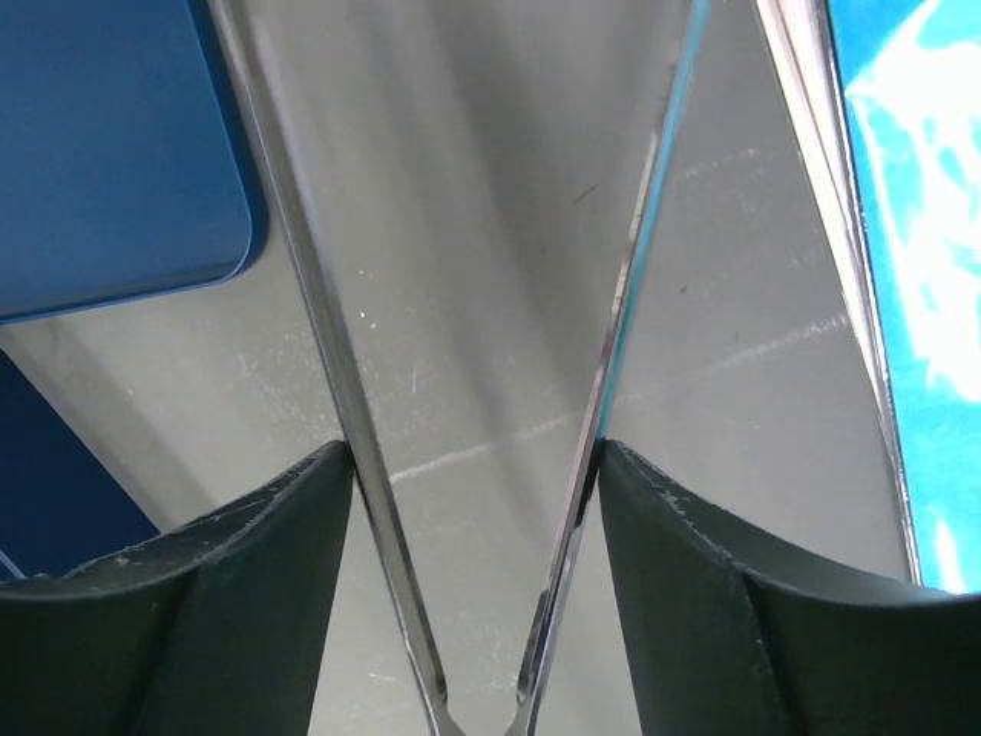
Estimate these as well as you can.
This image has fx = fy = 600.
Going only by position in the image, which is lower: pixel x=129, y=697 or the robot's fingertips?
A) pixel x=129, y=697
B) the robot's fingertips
A
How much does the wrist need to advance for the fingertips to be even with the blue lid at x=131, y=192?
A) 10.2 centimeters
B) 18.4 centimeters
A
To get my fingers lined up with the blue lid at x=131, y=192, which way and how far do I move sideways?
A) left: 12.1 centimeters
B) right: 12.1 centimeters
A
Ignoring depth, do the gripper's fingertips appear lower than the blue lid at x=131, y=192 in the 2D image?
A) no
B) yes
B
